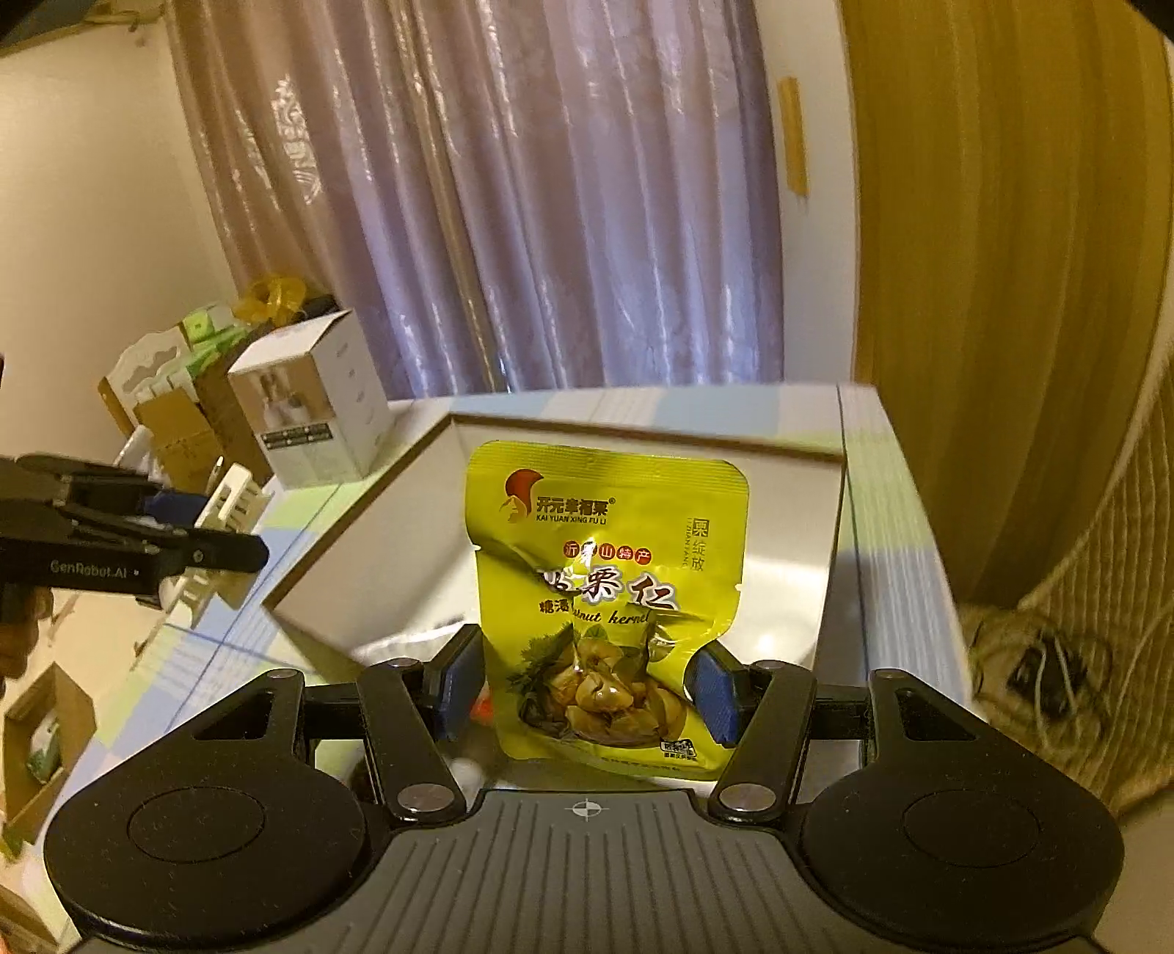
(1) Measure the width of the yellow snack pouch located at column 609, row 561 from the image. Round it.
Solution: 7 cm
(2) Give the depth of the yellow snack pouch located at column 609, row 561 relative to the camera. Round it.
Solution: 14 cm
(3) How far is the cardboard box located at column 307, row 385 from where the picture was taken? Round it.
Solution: 56 cm
